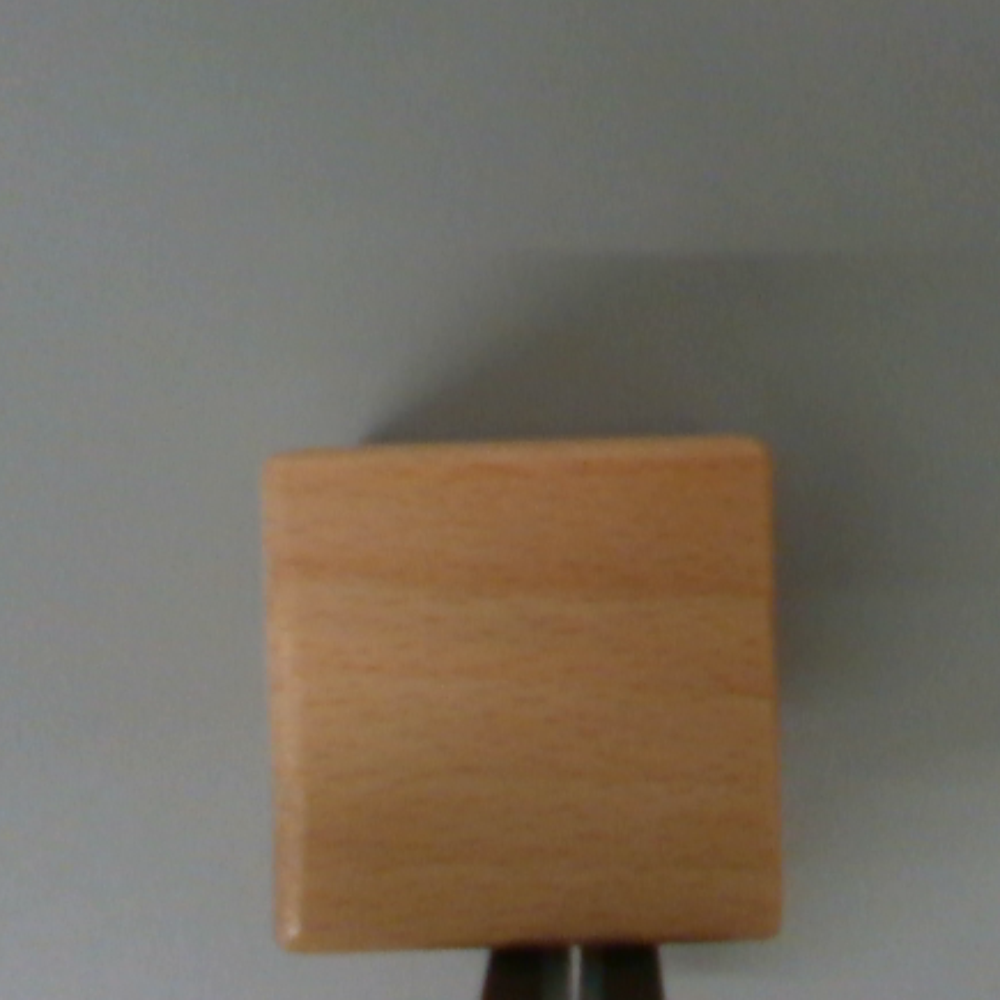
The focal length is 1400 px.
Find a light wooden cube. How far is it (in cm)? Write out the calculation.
Position in the image: (520, 633)
Opposite edges: (271, 700), (775, 687)
Size in pixels = √((775 − 271)² + (700 − 687)²) = 504 px
Real size ≈ 4.3 cm
Depth = focal length × real size / size in pixels = 1400 × 4.3 / 504 = 11.9 cm
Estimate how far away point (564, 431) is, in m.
0.163
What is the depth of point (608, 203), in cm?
16.2
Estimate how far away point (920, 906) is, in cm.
16.5
